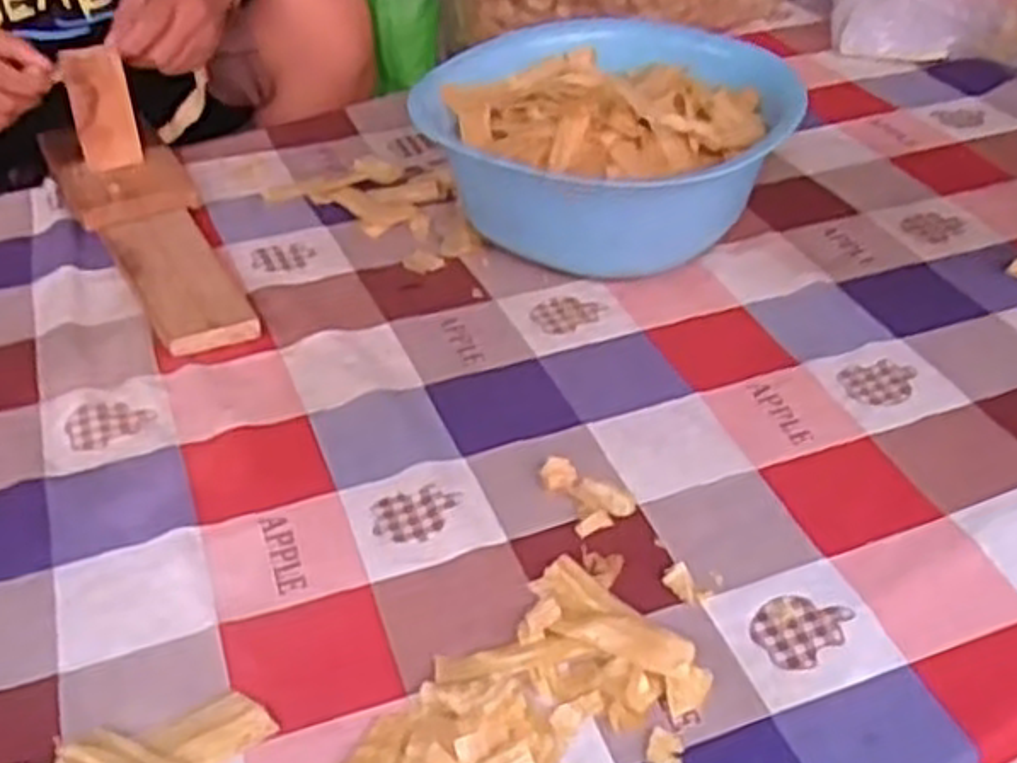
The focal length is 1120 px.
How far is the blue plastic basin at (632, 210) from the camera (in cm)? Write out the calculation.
Opposite edges: (407, 110), (807, 110)
Physical size ≈ 31.0 cm
Size in pixels = 807 − 407 = 400 px
Depth = focal length × physical size / size in pixels = 1120 × 31.0 / 400 = 86.8 cm
